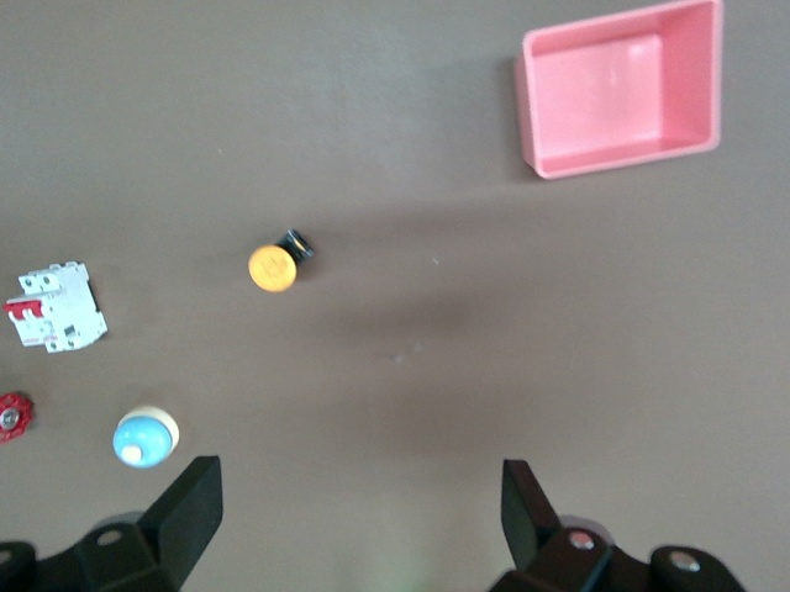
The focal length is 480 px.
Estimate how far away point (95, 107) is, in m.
0.435
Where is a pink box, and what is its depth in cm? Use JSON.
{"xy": [619, 89], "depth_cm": 43.2}
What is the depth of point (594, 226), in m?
0.470
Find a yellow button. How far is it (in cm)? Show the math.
Position in the image: (273, 268)
Edges: (255, 251), (289, 285)
Span in pixels = sqrt((289 - 255)^2 + (285 - 251)^2) = 48 px
Actual span: about 4.0 cm
Distance from the camera = focal length * actual span / span in pixels = 480 * 4.0 / 48 = 40.0 cm
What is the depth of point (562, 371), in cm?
51.7
